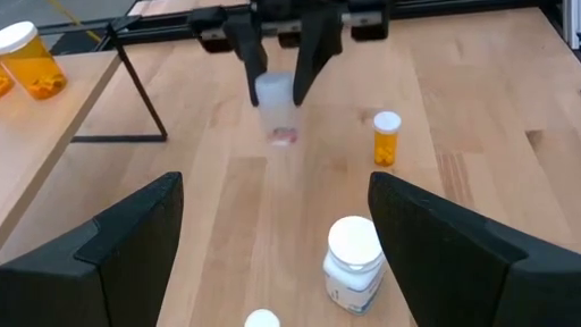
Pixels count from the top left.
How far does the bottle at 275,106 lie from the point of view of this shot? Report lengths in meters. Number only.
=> 0.305
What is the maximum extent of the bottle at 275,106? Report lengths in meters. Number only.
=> 0.064
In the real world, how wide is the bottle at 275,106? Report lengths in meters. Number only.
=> 0.031
